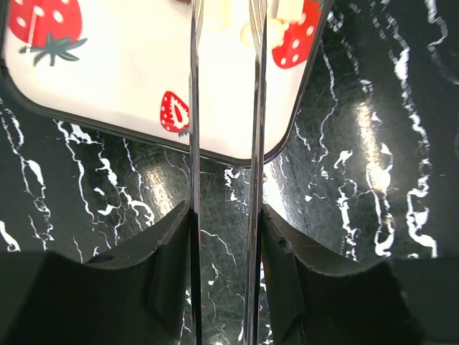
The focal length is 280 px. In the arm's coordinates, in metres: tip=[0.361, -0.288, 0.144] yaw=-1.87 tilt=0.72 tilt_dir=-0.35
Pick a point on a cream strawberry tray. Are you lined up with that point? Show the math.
Cream strawberry tray: pixel (102, 65)
Where the gripper would land if lowered vertically: (222, 174)
Error right in the image ≈ -0.111 m
Error up in the image ≈ 0.101 m
Image right, in the arm's axes = (cos(yaw), sin(yaw)) = (cos(-1.87), sin(-1.87)) = (-0.295, -0.956)
Image up, in the arm's axes = (-sin(yaw), cos(yaw)) = (0.956, -0.295)
Move = error right * image right + error up * image up = -0.111 * (-0.295, -0.956) + 0.101 * (0.956, -0.295) = (0.129, 0.076) m
New position = tip + move = (0.361, -0.288) + (0.129, 0.076) = (0.490, -0.212) m
Length of the move = sqrt(0.129^2 + 0.076^2) = 0.150 m
Lined up (within 0.02 m)? 0.150 >= 0.02, so no
